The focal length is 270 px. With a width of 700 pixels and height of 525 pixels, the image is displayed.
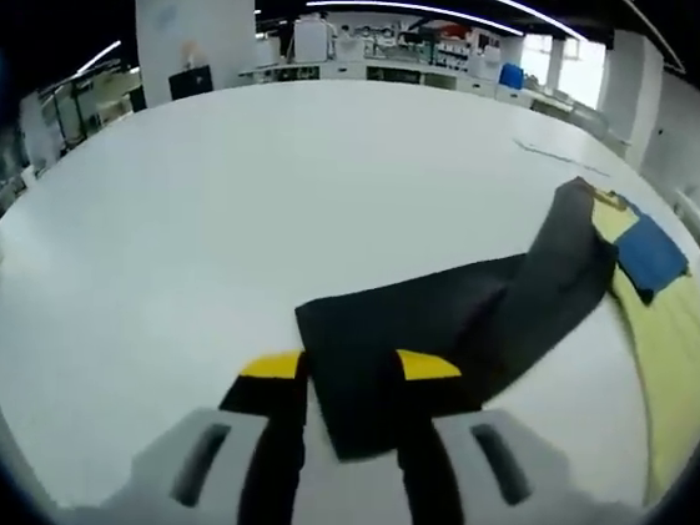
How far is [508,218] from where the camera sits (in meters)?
0.220

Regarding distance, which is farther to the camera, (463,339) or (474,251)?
(474,251)

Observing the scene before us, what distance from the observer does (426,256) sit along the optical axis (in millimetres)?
184

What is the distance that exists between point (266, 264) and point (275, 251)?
0.014 m

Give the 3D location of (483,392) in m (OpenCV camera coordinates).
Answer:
(0.070, 0.069, 0.114)

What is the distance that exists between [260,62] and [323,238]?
2.483 metres

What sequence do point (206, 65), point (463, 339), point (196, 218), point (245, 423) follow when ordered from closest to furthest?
point (245, 423)
point (463, 339)
point (196, 218)
point (206, 65)

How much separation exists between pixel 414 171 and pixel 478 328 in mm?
197

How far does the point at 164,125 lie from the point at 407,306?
29.84 inches

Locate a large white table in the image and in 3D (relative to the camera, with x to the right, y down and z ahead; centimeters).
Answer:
(210, 225), at (-12.3, -3.1, 20.7)

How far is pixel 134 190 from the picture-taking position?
26.0 cm

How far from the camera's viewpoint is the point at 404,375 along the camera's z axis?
3.53 inches

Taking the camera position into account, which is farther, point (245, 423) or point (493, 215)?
point (493, 215)

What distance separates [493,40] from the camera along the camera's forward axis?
316.6 centimetres

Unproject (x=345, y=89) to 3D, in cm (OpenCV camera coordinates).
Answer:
(-1.4, -51.4, 66.3)

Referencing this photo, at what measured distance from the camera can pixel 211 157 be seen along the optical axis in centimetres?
31.0

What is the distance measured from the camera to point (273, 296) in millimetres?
158

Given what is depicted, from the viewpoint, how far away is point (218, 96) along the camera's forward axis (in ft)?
2.377
